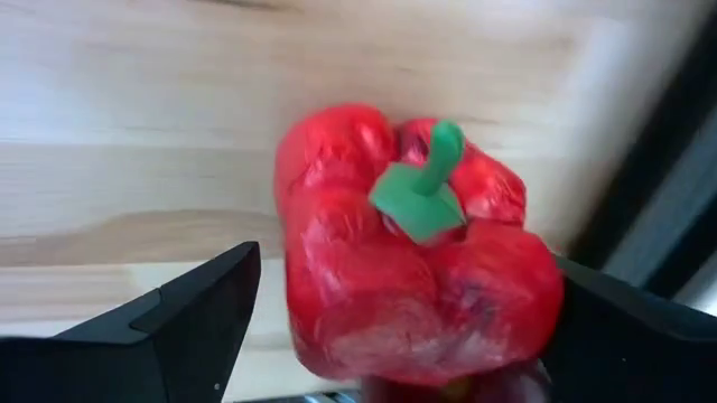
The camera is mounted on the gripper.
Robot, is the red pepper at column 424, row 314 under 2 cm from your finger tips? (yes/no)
no

